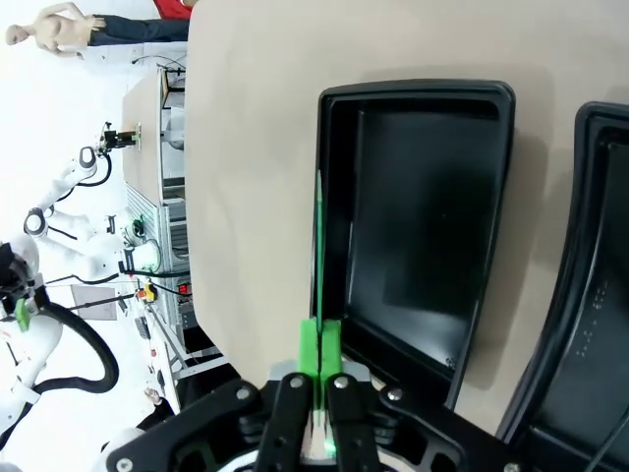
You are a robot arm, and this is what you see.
Of the spot at <543, 128> and the spot at <166, 256>, which has the smaller depth?
spot at <543, 128>
From this vantage point, how far off is the spot at <515, 81>? In cm, please. Leave out the unit.
15.1
Of the two, the spot at <430, 324> and the spot at <460, 428>, which is closest to the camera?
spot at <460, 428>
From this vantage point, how far off is the spot at <403, 270>? In cm, please. Leave out the unit.
23.6
I'd like the distance from the camera to the spot at <335, 54>. In cm, please. Leave out the unit.
25.2
Q: distance between the spot at <543, 128> and the spot at <460, 428>? In cm, please. Leave out the unit.
14.7
Distance, the spot at <335, 54> to the spot at <430, 324>? In cm, please. Leave out the unit.
21.6
